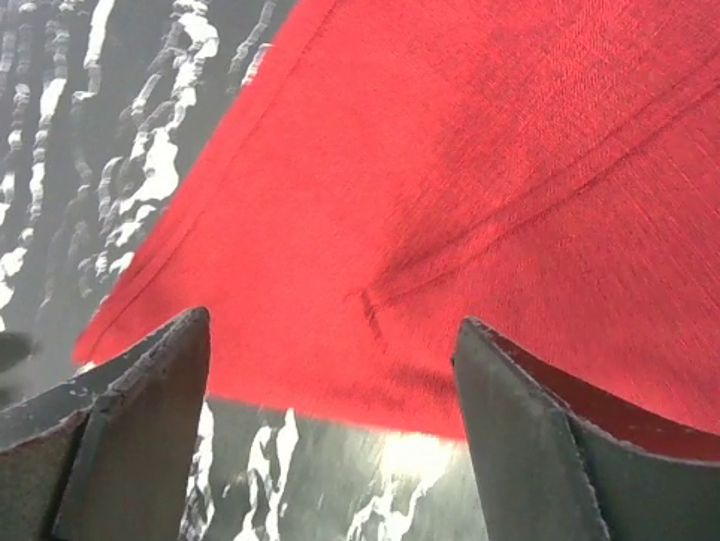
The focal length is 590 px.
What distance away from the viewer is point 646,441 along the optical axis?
75 millimetres

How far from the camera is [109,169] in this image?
356mm

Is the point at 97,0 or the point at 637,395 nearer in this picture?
the point at 637,395

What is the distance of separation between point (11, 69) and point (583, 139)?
40.3 cm

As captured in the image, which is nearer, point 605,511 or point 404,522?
point 605,511

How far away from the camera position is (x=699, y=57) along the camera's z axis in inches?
7.65

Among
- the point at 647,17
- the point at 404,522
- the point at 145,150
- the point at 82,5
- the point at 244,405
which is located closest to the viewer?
the point at 647,17

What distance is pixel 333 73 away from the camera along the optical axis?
10.50 inches

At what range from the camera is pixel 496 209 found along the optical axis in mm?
232

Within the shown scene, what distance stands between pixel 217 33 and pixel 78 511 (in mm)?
281

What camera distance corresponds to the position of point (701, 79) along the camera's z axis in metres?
0.195

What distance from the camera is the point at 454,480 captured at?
0.819ft

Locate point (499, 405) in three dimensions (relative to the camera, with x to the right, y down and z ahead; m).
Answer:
(0.026, 0.025, 0.112)

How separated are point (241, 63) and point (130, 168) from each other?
0.102m

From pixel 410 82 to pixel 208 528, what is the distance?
261 mm

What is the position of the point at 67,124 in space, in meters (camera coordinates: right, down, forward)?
(-0.195, -0.097, 0.376)

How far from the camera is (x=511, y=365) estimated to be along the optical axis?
109 millimetres

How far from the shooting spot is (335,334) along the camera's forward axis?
0.892 feet

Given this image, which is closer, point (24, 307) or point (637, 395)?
point (637, 395)

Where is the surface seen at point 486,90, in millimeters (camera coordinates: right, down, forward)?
(50, -71, 232)

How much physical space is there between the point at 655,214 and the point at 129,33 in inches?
11.93

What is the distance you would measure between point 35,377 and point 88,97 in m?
0.202

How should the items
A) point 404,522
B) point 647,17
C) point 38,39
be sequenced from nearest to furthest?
1. point 647,17
2. point 404,522
3. point 38,39
